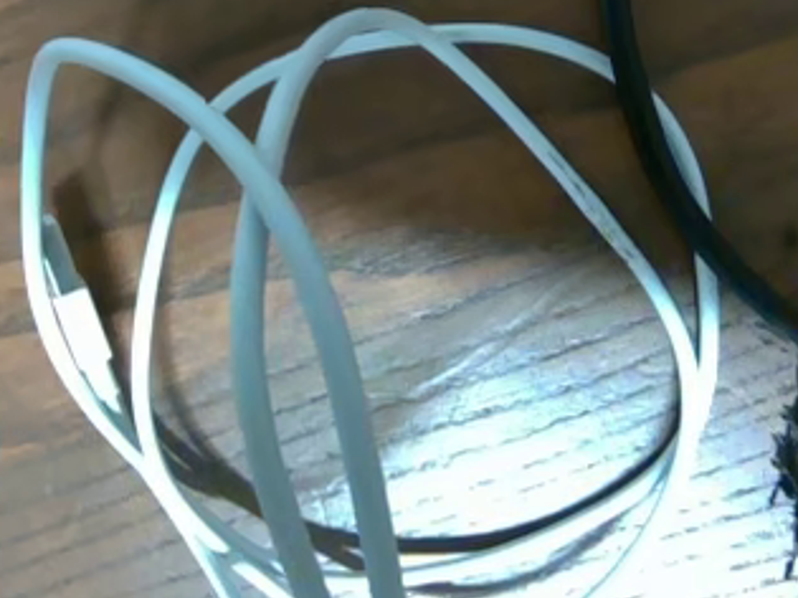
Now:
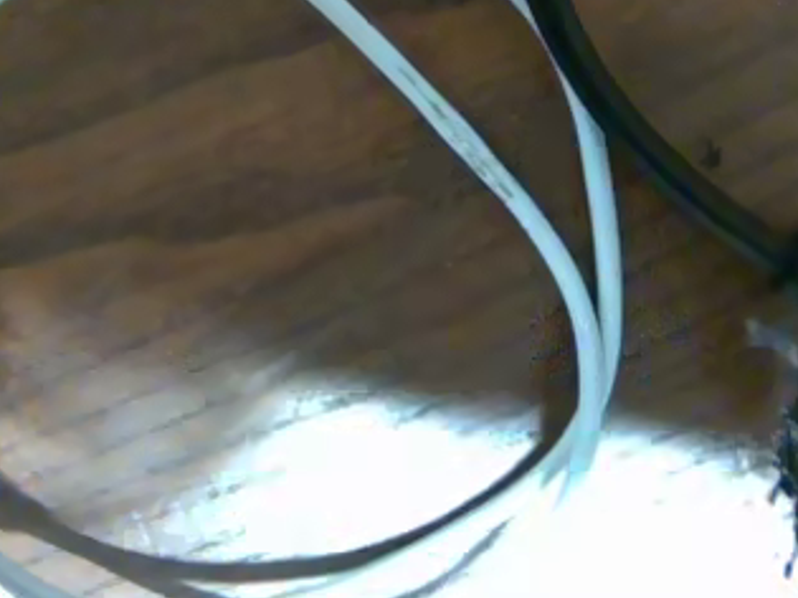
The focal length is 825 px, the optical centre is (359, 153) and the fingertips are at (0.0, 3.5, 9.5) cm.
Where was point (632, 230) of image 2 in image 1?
[722, 293]
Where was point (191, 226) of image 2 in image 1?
[380, 265]
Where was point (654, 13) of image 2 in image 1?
[751, 125]
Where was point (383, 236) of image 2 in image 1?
[528, 283]
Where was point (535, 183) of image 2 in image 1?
[651, 250]
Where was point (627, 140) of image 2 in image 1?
[699, 235]
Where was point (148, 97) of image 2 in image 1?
[354, 165]
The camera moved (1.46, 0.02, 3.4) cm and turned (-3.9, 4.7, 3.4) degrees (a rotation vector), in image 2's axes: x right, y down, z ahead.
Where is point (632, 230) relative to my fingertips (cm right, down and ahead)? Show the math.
Match in image 1: (722, 293)
Lens distortion: small
With the camera's turn undone = (722, 293) rotated by (3.9, -4.7, -3.4) degrees = (647, 213)
Disparity in y = 213 - 230 = -17 px
Pixels from centre = 213 - 153 = 60 px
Depth = (focal length * move down - pixels from centre * move ahead) / disparity = (825 * 0.02 - 60 * 3.4) / (-17) = (16.5 - 204) / (-17) = -187.5 / (-17) = 11.0 cm
Right of the camera = (x - centre x) * depth / focal length = (632 - 359) * 11.0 / 825 = 3.6 cm
Down from the camera = (y - centre y) * depth / focal length = (230 - 153) * 11.0 / 825 = 1.0 cm
From the fingertips = (right, down, depth) - fingertips = (3.6, 1.0, 11.0) - (0.0, 3.5, 9.5) = (3.6, -2.5, 1.5) cm
Would the fingertips close on that exact spot? no
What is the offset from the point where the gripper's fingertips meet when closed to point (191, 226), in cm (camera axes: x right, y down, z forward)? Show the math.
Match in image 1: (380, 265)
Lens distortion: small
With the camera's turn undone = (380, 265) rotated by (3.9, -4.7, -3.4) degrees = (317, 209)
Disparity in x = 317 - 191 = 126 px
Pixels from centre = 317 - 359 = -42 px
Depth = (focal length * move right - pixels from centre * move ahead) / disparity = (825 * 1.46 - (-42) * 3.4) / 126 = (1204.5 - (-142.8)) / 126 = 1347.3 / 126 = 10.7 cm
Right of the camera = (x - centre x) * depth / focal length = (191 - 359) * 10.7 / 825 = -2.2 cm
Down from the camera = (y - centre y) * depth / focal length = (226 - 153) * 10.7 / 825 = 0.9 cm
From the fingertips = (right, down, depth) - fingertips = (-2.2, 0.9, 10.7) - (0.0, 3.5, 9.5) = (-2.2, -2.6, 1.2) cm
Would the fingertips close on that exact spot? no
